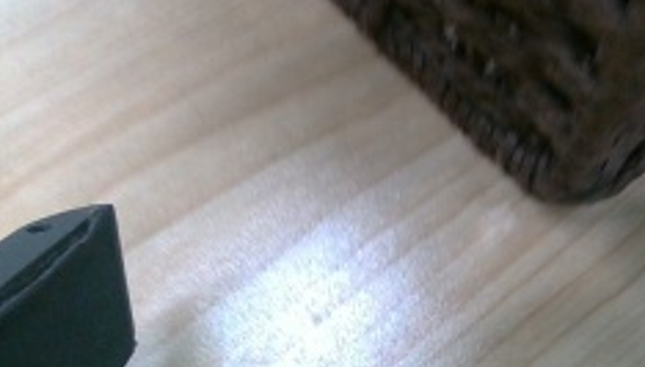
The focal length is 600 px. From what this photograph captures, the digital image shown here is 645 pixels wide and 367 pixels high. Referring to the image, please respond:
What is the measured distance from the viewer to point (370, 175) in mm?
123

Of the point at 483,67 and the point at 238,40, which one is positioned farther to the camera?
the point at 238,40

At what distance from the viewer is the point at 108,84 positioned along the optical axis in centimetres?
13.9

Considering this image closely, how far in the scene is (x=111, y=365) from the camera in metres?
0.084

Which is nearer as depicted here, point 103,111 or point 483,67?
point 483,67

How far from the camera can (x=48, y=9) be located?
0.492 feet

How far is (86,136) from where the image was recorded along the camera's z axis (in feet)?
0.437

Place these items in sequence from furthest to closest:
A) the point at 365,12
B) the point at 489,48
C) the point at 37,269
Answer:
1. the point at 365,12
2. the point at 489,48
3. the point at 37,269

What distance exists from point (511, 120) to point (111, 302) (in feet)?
0.239

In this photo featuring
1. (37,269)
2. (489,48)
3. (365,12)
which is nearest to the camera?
(37,269)

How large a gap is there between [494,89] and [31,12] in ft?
0.359

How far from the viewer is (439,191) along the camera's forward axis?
0.120 metres

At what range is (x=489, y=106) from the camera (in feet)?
0.364

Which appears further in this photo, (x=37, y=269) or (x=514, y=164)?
(x=514, y=164)

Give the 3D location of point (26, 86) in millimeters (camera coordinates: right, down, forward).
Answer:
(-64, -21, 140)

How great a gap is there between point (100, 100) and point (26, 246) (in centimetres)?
6.7

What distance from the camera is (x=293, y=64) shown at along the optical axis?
0.449 ft

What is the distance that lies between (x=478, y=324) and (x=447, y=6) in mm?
57

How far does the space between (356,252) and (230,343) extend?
29 millimetres

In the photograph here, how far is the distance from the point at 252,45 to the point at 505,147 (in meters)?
0.062

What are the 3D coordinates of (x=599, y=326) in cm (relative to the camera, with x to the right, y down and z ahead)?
(5.1, 2.6, 10.4)

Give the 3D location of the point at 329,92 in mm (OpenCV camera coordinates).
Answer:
(2, -20, 133)

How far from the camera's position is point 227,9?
0.478 ft
